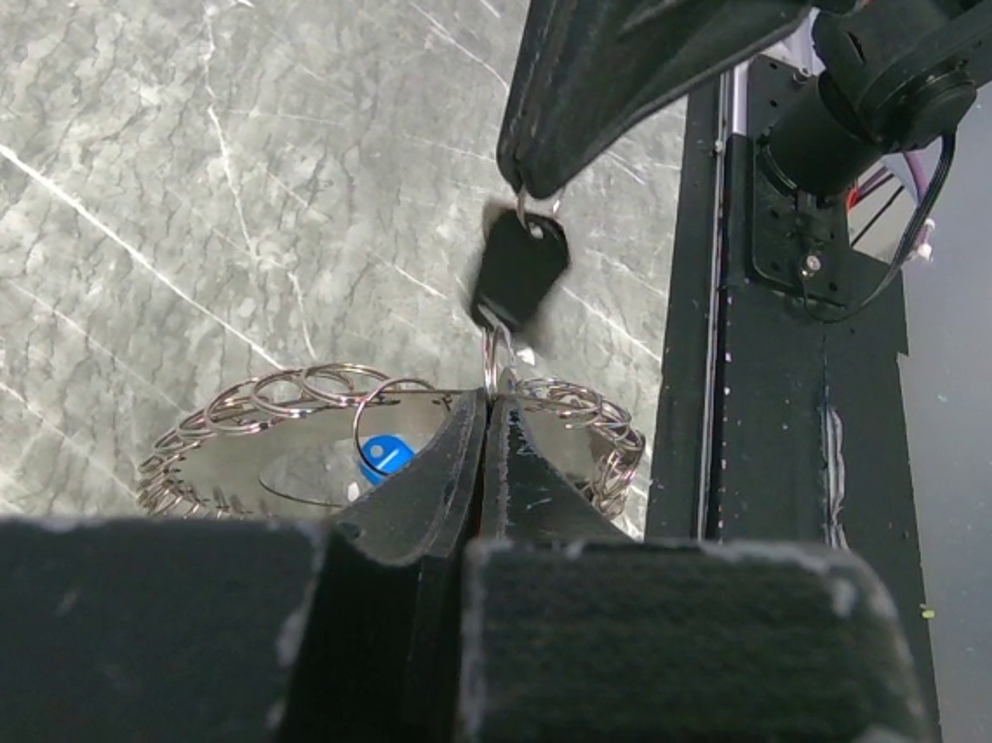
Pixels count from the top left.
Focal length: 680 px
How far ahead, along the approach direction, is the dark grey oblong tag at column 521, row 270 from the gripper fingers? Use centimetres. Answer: 2.4 cm in the pointing direction.
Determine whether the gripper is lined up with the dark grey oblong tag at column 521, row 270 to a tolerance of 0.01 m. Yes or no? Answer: No.
